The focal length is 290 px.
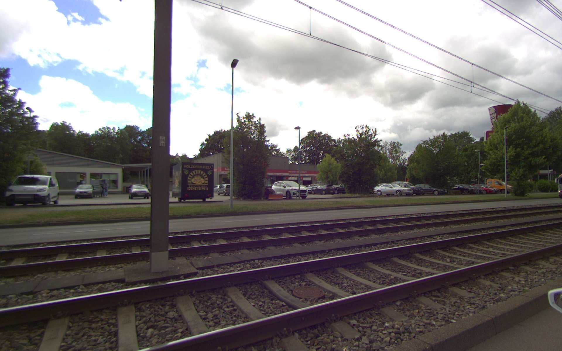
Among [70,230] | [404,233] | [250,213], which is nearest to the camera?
[404,233]

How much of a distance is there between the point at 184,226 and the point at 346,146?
82.3 ft

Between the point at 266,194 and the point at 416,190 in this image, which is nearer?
the point at 266,194

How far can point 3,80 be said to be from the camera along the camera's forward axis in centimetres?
1658

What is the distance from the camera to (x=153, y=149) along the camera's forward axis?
4427 millimetres

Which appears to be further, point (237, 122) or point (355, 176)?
point (355, 176)

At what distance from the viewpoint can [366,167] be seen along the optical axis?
101 ft

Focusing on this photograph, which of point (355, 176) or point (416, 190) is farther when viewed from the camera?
point (416, 190)

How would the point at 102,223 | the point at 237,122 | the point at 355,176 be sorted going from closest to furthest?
1. the point at 102,223
2. the point at 237,122
3. the point at 355,176

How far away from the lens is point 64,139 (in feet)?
255

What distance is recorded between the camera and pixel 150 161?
4.44 m

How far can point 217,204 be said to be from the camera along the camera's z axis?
1690 cm

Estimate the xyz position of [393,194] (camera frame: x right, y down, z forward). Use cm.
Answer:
(1182, 173, 3087)

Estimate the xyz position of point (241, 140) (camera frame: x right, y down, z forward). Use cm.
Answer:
(-340, -287, 2323)

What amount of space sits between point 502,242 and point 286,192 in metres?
19.7

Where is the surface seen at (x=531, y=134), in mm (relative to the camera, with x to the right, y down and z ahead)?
(30464, -5047, 35274)

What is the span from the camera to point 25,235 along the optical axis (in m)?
8.00

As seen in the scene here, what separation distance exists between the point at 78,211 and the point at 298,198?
14.5 m

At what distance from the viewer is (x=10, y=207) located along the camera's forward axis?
563 inches

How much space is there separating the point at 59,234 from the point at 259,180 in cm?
1609

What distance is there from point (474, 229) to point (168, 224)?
388 inches

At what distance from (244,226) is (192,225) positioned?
2351mm

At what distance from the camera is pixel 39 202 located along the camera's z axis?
17.8 metres
